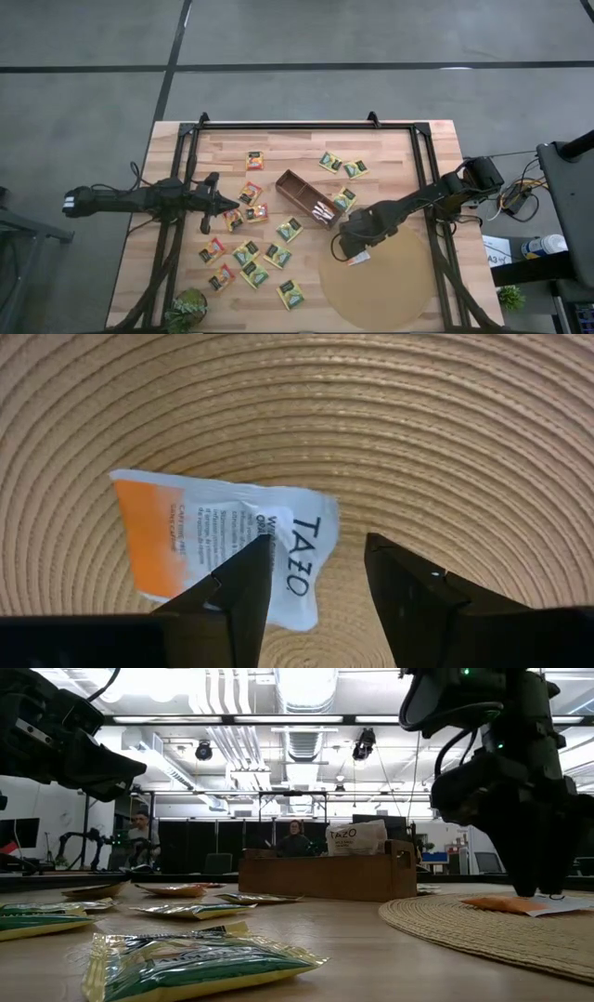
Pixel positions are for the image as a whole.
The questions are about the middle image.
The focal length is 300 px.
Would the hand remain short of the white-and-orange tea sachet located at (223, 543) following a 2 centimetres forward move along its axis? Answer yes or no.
No.

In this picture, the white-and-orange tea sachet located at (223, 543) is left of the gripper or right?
Hmm, left.

